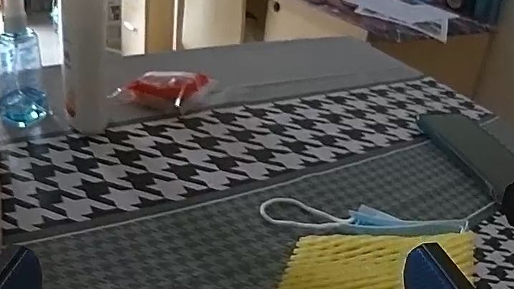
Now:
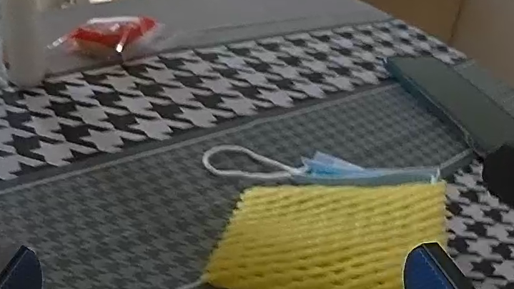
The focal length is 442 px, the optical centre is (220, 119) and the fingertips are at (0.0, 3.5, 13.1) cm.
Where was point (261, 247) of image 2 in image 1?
[316, 287]
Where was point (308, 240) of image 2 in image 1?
[357, 281]
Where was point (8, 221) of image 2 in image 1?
[85, 259]
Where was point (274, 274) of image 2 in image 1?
out of view
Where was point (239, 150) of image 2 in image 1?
[291, 202]
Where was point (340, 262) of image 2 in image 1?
out of view
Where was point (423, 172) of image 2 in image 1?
[453, 223]
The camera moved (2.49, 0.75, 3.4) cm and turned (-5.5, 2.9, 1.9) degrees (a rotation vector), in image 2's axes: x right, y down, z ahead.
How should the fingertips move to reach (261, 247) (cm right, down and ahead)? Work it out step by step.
Same point in image 1: (316, 287)
Lens distortion: too large to triangulate
Depth by eye: about 20.5 cm
Right of the camera: about 1.9 cm
Down from the camera: about 6.1 cm
Offset = (right, down, depth) - fingertips = (1.9, 6.1, 20.5) - (0.0, 3.5, 13.1) = (1.9, 2.6, 7.4) cm
Between the fingers? no
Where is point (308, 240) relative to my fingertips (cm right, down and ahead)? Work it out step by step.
Same point in image 1: (357, 281)
Lens distortion: too large to triangulate
Depth by eye: about 19.8 cm
Right of the camera: about 4.1 cm
Down from the camera: about 5.7 cm
Offset = (right, down, depth) - fingertips = (4.1, 5.7, 19.8) - (0.0, 3.5, 13.1) = (4.1, 2.2, 6.7) cm
Between the fingers? no
